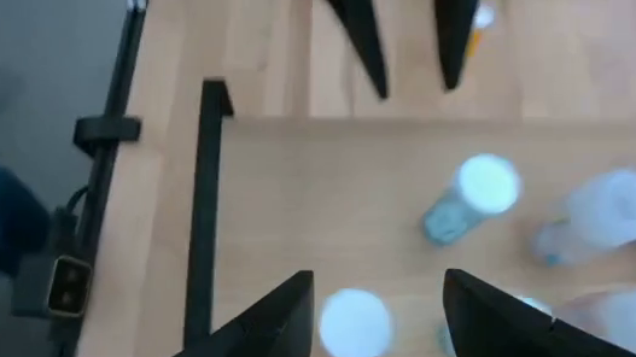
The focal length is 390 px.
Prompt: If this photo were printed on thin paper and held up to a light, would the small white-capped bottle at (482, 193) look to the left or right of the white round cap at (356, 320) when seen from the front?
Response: right

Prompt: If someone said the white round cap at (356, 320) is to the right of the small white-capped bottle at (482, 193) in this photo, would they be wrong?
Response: yes

